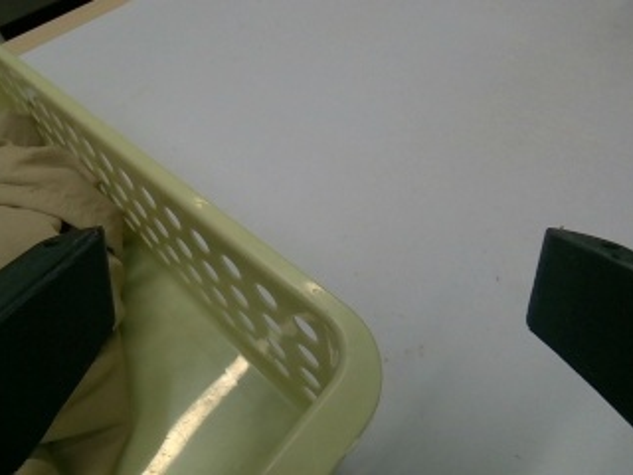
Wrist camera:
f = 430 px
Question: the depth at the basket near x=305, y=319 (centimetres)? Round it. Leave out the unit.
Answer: 11

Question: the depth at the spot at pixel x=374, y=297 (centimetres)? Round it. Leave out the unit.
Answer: 20

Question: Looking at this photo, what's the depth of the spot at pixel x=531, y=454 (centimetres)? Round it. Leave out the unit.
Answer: 16

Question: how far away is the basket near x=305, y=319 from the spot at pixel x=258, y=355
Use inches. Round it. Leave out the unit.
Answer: 3

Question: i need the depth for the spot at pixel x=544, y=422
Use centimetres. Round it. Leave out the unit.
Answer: 16

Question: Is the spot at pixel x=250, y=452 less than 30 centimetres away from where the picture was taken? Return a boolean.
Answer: true

